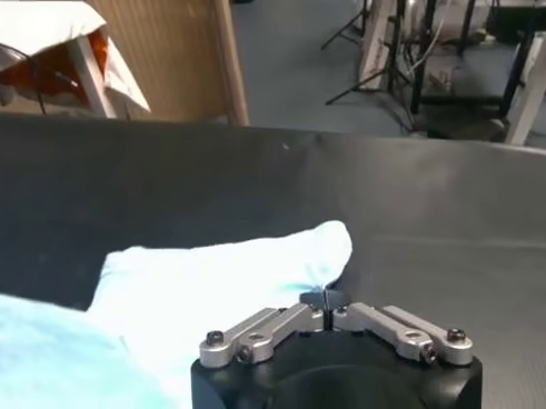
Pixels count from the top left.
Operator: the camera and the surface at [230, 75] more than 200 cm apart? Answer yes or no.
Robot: No
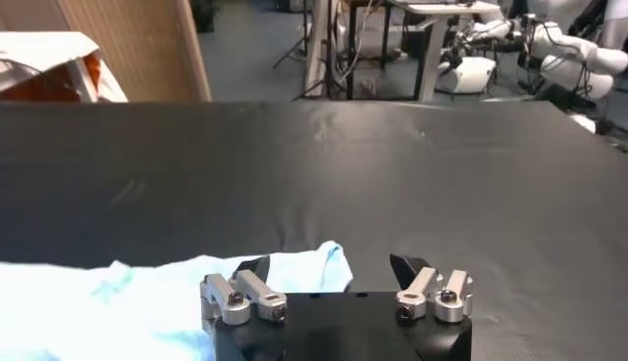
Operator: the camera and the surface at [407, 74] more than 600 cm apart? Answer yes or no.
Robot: No
